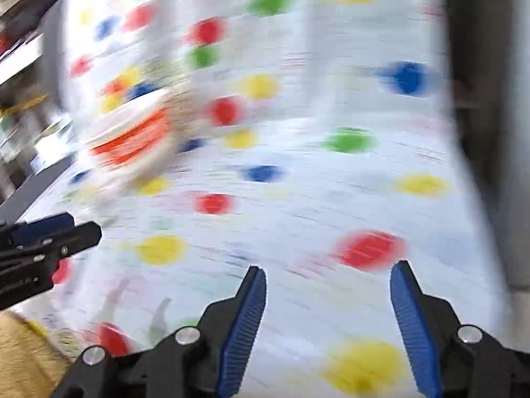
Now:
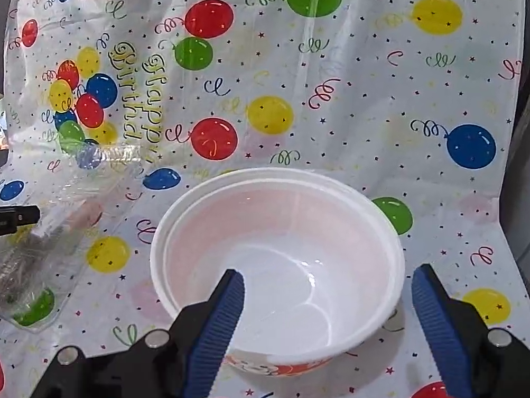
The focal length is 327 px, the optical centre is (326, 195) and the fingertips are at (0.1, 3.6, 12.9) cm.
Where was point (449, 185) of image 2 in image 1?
[400, 111]
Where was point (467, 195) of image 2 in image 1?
[417, 117]
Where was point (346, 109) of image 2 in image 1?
[312, 72]
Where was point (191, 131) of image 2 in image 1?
[211, 109]
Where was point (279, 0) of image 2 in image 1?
[252, 8]
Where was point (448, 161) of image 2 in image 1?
[394, 93]
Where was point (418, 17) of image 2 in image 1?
out of view
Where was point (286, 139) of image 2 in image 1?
[274, 101]
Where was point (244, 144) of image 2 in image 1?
[247, 110]
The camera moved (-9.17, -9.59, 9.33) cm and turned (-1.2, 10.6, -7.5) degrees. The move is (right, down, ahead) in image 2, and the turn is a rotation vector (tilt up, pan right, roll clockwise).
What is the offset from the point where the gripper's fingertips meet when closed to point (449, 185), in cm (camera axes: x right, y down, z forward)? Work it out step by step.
Match in image 1: (400, 111)
Lens distortion: small
Corrected for the turn = (400, 111) rotated by (1.2, -10.6, 7.5) degrees = (349, 112)
Parallax in x = 349 - 449 = -100 px
Pixels from centre = 349 - 326 = 23 px
Depth = (focal length * move right - pixels from centre * move ahead) / parallax = (327 * (-9.17) - 23 * 9.33) / (-100) = (-2998.59 - 214.59) / (-100) = -3213.18 / (-100) = 32.1 cm
Right of the camera ≈ 12.8 cm
Down from the camera ≈ -1.0 cm
From the fingertips = (right, down, depth) - fingertips = (12.8, -1.0, 32.1) - (0.1, 3.6, 12.9) = (12.7, -4.6, 19.2) cm
Between the fingers? no
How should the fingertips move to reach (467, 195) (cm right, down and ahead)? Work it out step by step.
Match in image 1: (417, 117)
Lens distortion: small
Corrected for the turn = (417, 117) rotated by (1.2, -10.6, 7.5) degrees = (364, 121)
Parallax in x = 364 - 467 = -103 px
Pixels from centre = 364 - 326 = 38 px
Depth = (focal length * move right - pixels from centre * move ahead) / parallax = (327 * (-9.17) - 38 * 9.33) / (-103) = (-2998.59 - 354.54) / (-103) = -3353.13 / (-103) = 32.6 cm
Right of the camera ≈ 15.0 cm
Down from the camera ≈ 0.0 cm
From the fingertips = (right, down, depth) - fingertips = (15.0, 0.0, 32.6) - (0.1, 3.6, 12.9) = (14.9, -3.6, 19.7) cm
Between the fingers? no
